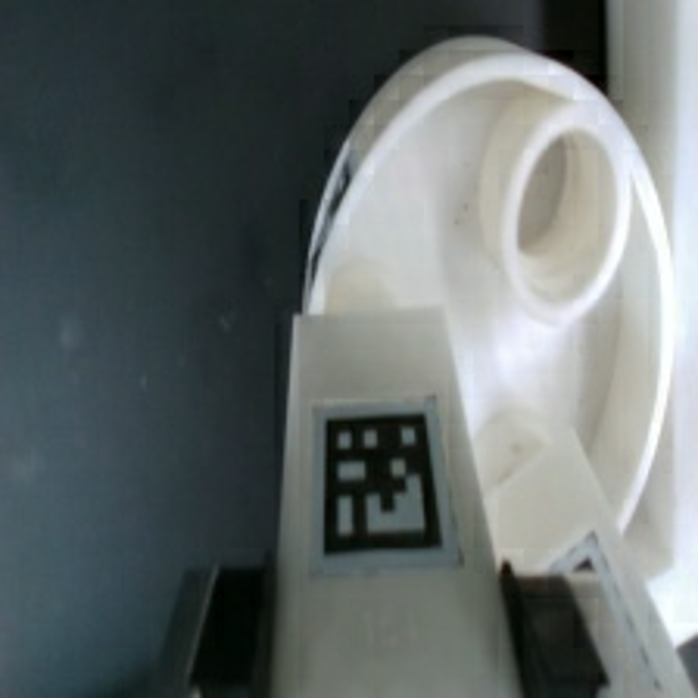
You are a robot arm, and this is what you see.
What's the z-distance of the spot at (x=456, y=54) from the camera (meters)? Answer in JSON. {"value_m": 0.133}
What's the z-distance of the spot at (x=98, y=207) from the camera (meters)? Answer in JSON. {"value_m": 0.144}
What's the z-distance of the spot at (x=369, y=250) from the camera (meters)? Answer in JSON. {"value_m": 0.144}
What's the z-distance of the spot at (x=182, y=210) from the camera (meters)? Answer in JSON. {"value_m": 0.146}
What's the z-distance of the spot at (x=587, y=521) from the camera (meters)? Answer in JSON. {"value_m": 0.126}
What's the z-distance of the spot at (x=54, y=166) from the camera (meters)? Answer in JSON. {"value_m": 0.140}
